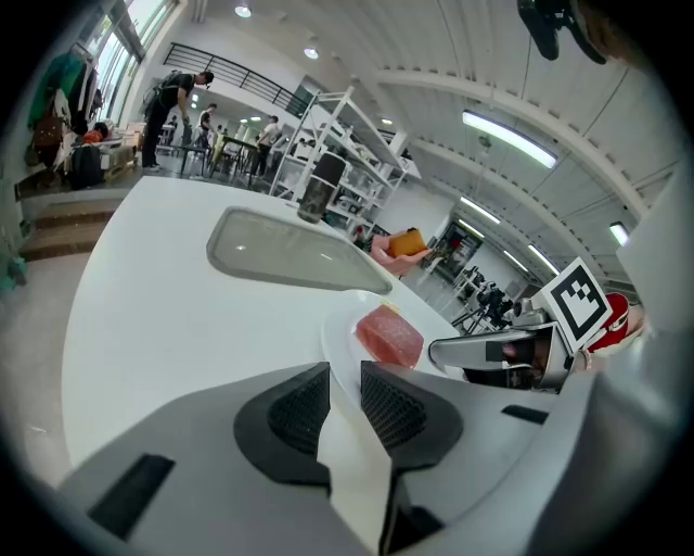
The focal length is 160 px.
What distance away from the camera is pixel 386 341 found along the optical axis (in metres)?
0.151

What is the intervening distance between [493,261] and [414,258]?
4.459 meters

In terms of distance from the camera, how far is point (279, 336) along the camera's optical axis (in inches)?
5.99

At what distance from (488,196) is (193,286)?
5198mm

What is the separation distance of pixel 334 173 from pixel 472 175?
4.261 meters

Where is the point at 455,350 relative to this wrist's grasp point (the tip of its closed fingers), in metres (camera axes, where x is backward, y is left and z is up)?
(-0.035, -0.107, -0.020)

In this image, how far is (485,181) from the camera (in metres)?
2.667

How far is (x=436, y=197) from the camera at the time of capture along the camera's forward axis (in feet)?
15.086

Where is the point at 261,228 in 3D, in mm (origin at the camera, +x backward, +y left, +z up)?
(-315, 176, 108)

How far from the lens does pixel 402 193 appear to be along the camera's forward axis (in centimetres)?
511.7

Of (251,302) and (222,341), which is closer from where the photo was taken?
(222,341)

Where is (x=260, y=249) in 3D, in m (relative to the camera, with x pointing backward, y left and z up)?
(-0.254, 0.142, 0.051)

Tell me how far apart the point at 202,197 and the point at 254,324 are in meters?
0.400

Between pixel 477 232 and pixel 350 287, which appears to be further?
pixel 477 232

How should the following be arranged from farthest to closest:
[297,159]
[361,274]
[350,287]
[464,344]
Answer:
[297,159] > [361,274] > [350,287] > [464,344]

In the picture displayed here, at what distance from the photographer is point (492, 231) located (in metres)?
4.235

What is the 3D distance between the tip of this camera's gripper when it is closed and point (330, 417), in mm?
58

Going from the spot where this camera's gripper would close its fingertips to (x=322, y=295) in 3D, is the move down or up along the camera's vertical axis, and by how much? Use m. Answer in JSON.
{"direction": "up", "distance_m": 0.029}

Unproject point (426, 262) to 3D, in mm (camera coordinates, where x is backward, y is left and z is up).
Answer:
(-5547, -2918, 633)

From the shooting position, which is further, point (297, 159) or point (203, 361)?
point (297, 159)

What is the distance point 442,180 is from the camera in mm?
3997

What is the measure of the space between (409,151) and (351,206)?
228.7cm

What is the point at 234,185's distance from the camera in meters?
2.411

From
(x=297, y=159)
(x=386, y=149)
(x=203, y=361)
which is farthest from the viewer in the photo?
(x=386, y=149)

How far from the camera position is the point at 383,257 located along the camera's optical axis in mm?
2175

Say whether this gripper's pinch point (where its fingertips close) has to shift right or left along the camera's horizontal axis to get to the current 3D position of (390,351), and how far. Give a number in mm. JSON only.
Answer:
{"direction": "right", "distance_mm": 35}

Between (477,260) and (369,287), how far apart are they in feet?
20.225
